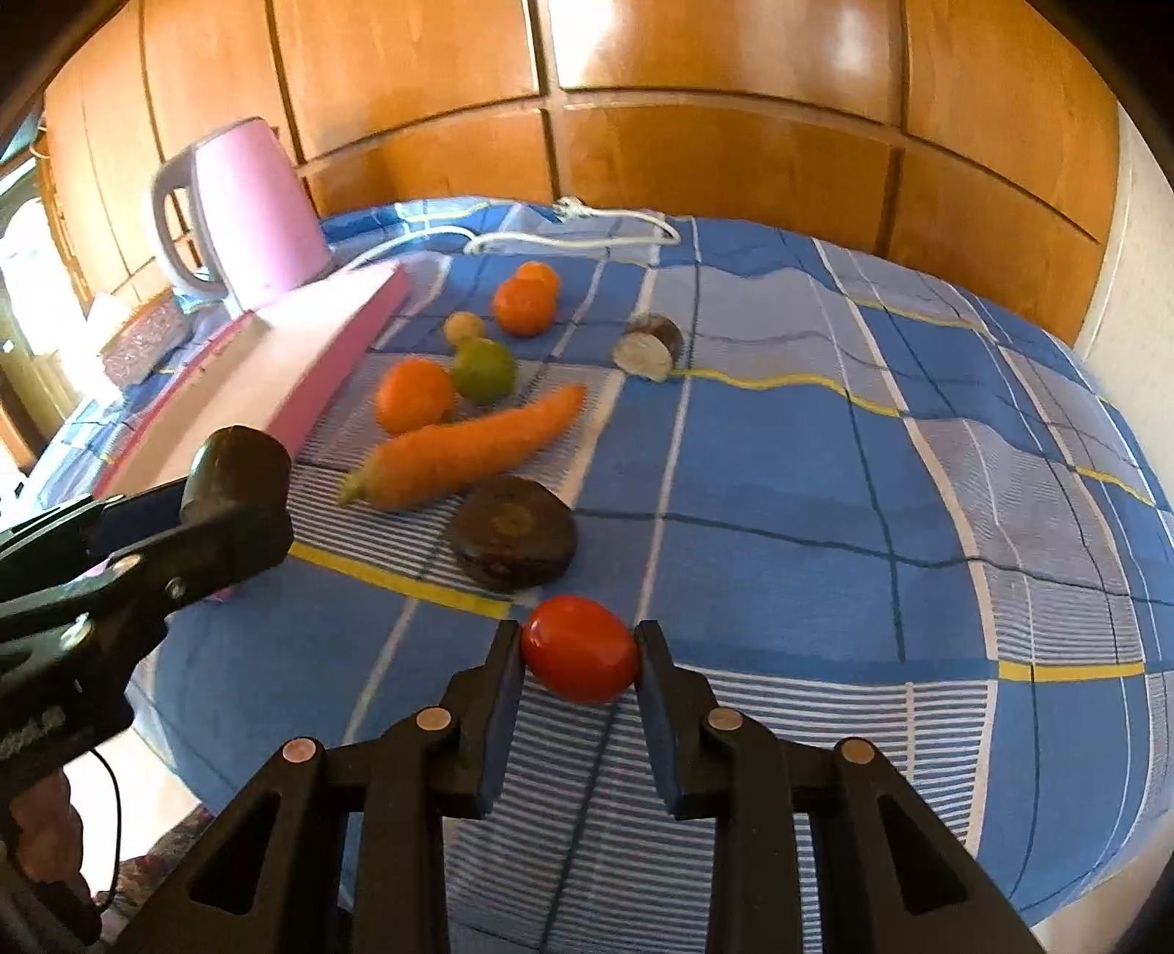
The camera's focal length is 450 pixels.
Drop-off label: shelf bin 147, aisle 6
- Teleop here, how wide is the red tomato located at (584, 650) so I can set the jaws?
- 3.0 cm
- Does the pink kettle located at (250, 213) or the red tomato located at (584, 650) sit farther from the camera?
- the pink kettle
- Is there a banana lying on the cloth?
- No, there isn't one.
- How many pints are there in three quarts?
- Six pints
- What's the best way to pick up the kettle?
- Lift it by its grey handle and keep it upright in case there is water inside.
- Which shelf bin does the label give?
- Bin 147
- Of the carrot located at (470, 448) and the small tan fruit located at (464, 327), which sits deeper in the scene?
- the small tan fruit
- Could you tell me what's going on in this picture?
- A black gripper holds a small shiny red item above a blue checked cloth scattered with fruit and vegetables, with an electric kettle and a shallow box off to the left.
